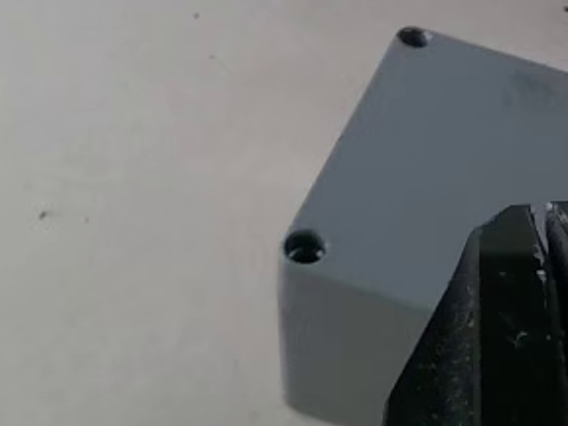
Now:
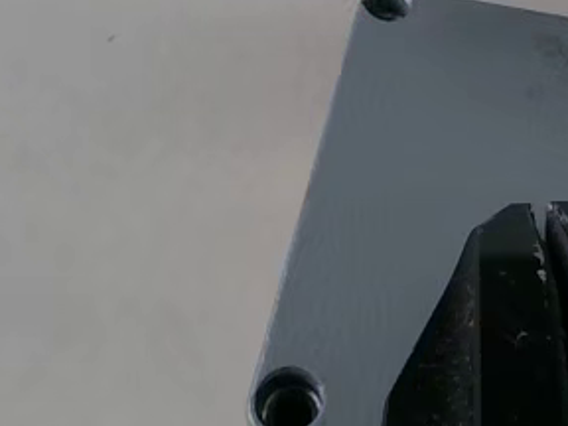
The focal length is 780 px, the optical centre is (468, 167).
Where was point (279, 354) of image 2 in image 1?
[302, 223]
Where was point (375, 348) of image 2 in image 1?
[366, 234]
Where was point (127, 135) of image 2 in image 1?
[212, 125]
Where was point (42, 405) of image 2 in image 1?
[122, 293]
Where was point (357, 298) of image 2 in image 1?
[360, 205]
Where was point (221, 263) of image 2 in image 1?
[267, 221]
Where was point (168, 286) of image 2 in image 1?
[225, 231]
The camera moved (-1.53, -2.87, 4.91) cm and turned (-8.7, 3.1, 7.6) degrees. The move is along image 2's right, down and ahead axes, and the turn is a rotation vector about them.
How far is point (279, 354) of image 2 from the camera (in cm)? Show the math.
In image 1: (302, 223)
Lens distortion: small
With the camera's turn undone = (302, 223) rotated by (8.7, -3.1, -7.6) degrees = (259, 129)
Disparity in y = 129 - 354 = -225 px
Pixels from centre = 129 - 167 = -38 px
Depth = (focal length · move down - pixels from centre · move ahead) / disparity = (780 · (-2.87) - (-38) · 4.91) / (-225) = (-2238.6 - (-186.58)) / (-225) = -2052.02 / (-225) = 9.1 cm
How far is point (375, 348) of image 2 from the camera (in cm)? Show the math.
In image 1: (366, 234)
Lens distortion: small
With the camera's turn undone = (366, 234) rotated by (8.7, -3.1, -7.6) degrees = (325, 132)
Disparity in y = 132 - 348 = -216 px
Pixels from centre = 132 - 167 = -35 px
Depth = (focal length · move down - pixels from centre · move ahead) / disparity = (780 · (-2.87) - (-35) · 4.91) / (-216) = (-2238.6 - (-171.85)) / (-216) = -2066.75 / (-216) = 9.6 cm
